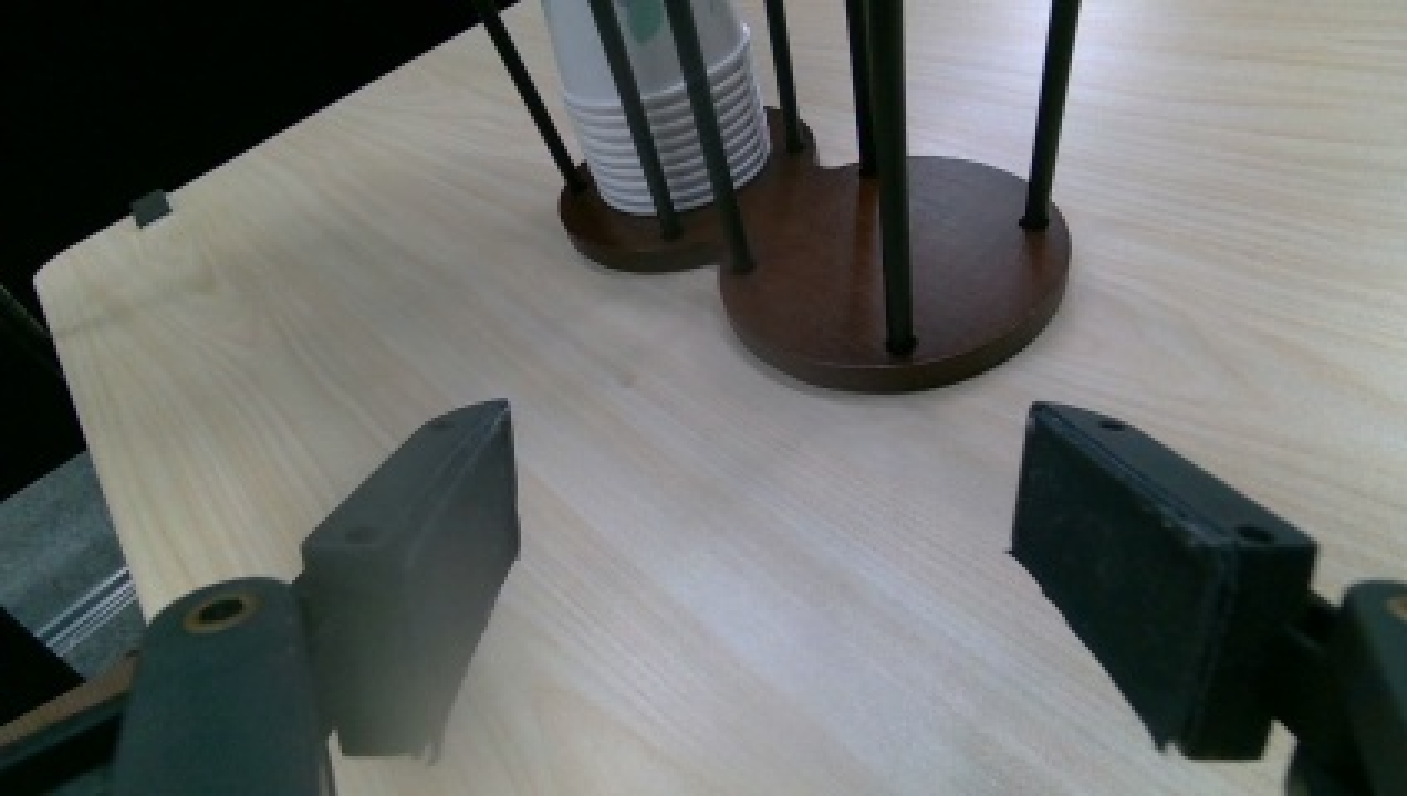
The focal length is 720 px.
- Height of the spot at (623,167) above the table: 3.3 centimetres
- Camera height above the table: 15.4 centimetres
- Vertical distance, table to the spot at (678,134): 4.2 centimetres
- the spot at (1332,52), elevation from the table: 0.0 centimetres
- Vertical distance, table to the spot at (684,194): 1.9 centimetres
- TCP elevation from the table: 6.8 centimetres
